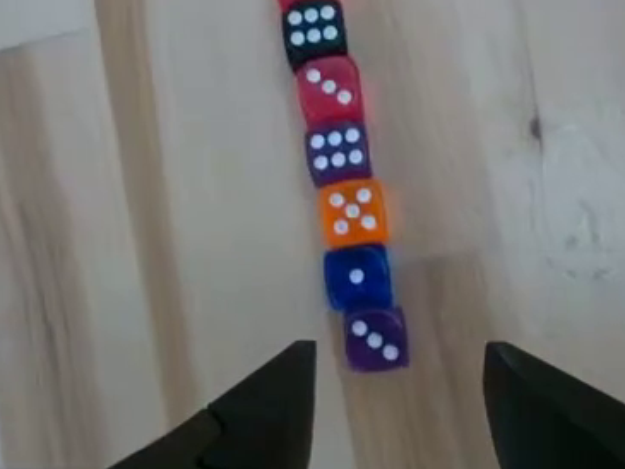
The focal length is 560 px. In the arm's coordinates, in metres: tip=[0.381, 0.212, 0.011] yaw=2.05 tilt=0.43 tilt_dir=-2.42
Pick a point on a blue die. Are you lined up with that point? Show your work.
Blue die: at (357, 266)
Spot straight below the gripper: (404, 356)
Gap right in the picture ~ -0.010 m
Gap up in the picture ~ 0.019 m
Picture right, in the arm's axes = (cos(yaw), sin(yaw)) = (cos(2.05), sin(2.05)) = (-0.461, 0.887)
Picture up, in the arm's axes = (-sin(yaw), cos(yaw)) = (-0.887, -0.461)
Move = gap right * picture right + gap up * picture up = -0.010 * (-0.461, 0.887) + 0.019 * (-0.887, -0.461) = (-0.012, -0.018) m
Goal = tip + move = (0.381, 0.212) + (-0.012, -0.018) = (0.369, 0.194) m
Distance to move = sqrt((-0.012)**2 + (-0.018)**2) = 0.022 m
Lined up (within 0.02 m)? 0.022 >= 0.02, so no
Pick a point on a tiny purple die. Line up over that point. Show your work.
Tiny purple die: at (375, 334)
Spot straight below the gripper: (404, 356)
Gap right in the picture ~ -0.006 m
Gap up in the picture ~ 0.004 m
Picture right, in the arm's axes = (cos(yaw), sin(yaw)) = (cos(2.05), sin(2.05)) = (-0.461, 0.887)
Picture up, in the arm's axes = (-sin(yaw), cos(yaw)) = (-0.887, -0.461)
Move = gap right * picture right + gap up * picture up = -0.006 * (-0.461, 0.887) + 0.004 * (-0.887, -0.461) = (-0.001, -0.007) m
Goal = tip + move = (0.381, 0.212) + (-0.001, -0.007) = (0.380, 0.205) m
Distance to move = sqrt((-0.001)**2 + (-0.007)**2) = 0.007 m
Lined up already (within 0.02 m)? 0.007 < 0.02, so yes
